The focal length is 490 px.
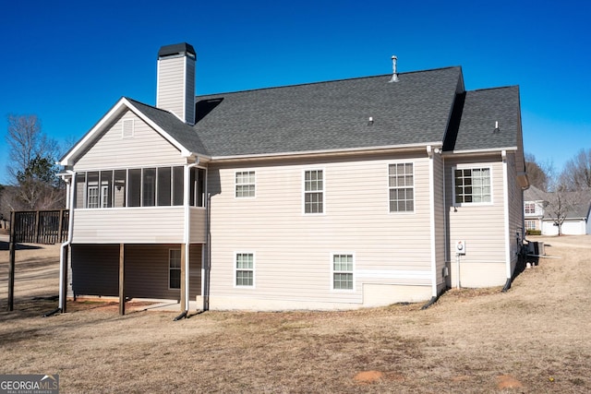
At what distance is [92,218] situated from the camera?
18781 mm

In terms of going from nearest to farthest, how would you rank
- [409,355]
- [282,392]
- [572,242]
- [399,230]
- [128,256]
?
[282,392] < [409,355] < [399,230] < [128,256] < [572,242]

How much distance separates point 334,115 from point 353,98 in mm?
1549

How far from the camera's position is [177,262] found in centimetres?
2031

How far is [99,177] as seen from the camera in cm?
1883

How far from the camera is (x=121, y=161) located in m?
18.5

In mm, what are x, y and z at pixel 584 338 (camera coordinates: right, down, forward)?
(5971, 2914, 10188)

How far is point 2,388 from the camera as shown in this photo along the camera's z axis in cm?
960

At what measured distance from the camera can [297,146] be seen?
688 inches

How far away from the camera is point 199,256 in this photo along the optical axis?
19.1 metres

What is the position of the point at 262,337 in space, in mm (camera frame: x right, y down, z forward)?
(-861, 3685, 12969)

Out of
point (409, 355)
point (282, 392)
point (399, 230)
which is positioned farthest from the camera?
point (399, 230)

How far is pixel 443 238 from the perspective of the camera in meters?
16.7

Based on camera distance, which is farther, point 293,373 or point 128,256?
point 128,256

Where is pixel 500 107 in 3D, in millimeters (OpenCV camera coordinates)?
(7624, -3324, 18328)

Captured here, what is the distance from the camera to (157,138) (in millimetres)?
18141

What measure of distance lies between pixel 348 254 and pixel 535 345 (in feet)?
24.5

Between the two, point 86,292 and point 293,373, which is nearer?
point 293,373

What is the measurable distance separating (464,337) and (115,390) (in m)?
7.33

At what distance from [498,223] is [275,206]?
756 cm

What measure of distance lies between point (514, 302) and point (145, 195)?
534 inches

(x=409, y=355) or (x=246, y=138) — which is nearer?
(x=409, y=355)

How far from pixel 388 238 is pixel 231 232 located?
577 cm
